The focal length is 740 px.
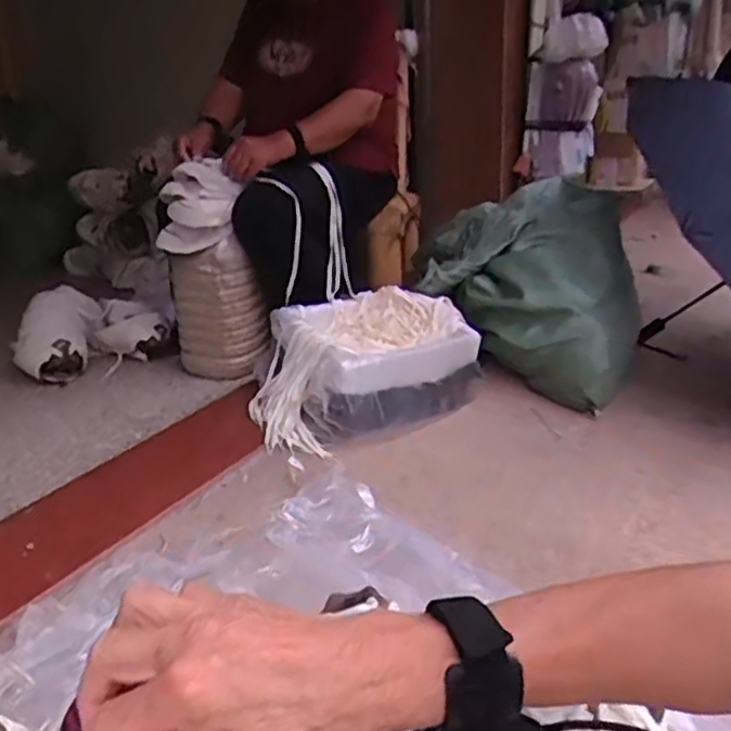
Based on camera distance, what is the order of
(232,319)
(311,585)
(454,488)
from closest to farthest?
(311,585)
(454,488)
(232,319)

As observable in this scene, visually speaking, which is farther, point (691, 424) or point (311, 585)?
point (691, 424)

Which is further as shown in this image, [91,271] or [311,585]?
[91,271]

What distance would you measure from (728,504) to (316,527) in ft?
2.395

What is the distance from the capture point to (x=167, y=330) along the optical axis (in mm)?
1597

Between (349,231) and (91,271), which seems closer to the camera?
(349,231)

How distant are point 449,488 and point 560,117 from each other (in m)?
1.029

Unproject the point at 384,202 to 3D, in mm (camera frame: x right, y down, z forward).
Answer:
(41, -352, 1588)

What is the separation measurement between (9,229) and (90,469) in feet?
4.473

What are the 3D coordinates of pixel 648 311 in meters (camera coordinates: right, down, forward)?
(0.771, -0.146, 2.007)

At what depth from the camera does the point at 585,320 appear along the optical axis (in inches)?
55.40

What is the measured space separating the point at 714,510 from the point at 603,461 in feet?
0.657

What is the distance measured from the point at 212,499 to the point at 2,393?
2.154ft

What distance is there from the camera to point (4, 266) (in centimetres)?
234.7

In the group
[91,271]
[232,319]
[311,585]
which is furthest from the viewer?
[91,271]

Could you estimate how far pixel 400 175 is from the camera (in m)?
1.643

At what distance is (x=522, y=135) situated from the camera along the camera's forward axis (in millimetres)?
1812

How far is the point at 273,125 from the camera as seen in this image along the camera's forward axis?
1.583 m

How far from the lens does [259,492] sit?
1.205m

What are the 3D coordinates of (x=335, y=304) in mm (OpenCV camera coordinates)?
(-59, -122, 1466)

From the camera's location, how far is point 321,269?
1494 millimetres

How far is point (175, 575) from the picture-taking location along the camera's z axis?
99.5 cm

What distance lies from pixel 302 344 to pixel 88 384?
52.2 cm
